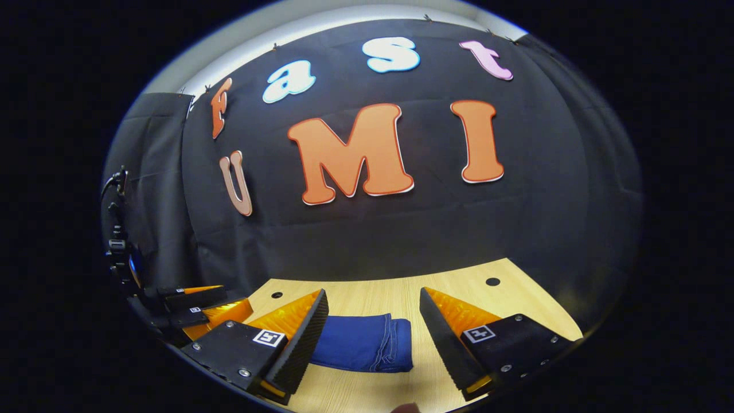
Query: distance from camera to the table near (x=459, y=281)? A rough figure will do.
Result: About 23 inches
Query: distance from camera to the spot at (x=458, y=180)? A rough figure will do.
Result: About 21 inches
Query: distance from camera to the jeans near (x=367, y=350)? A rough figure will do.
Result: About 13 inches
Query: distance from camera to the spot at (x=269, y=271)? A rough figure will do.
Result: About 29 inches
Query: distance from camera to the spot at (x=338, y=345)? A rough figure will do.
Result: About 14 inches
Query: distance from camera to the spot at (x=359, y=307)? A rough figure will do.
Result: About 22 inches
